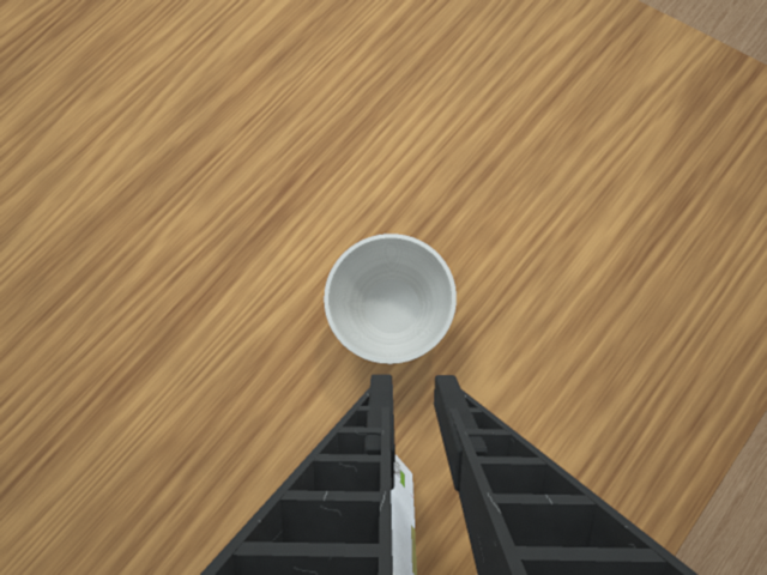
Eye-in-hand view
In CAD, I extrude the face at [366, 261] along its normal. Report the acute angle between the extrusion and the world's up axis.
63 degrees
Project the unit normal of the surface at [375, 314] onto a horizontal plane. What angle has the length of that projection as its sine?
0 degrees
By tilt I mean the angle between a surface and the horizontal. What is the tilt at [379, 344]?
61 degrees
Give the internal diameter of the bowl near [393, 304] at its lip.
8 centimetres
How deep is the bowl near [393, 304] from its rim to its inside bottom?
4 centimetres
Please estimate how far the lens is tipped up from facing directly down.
14 degrees
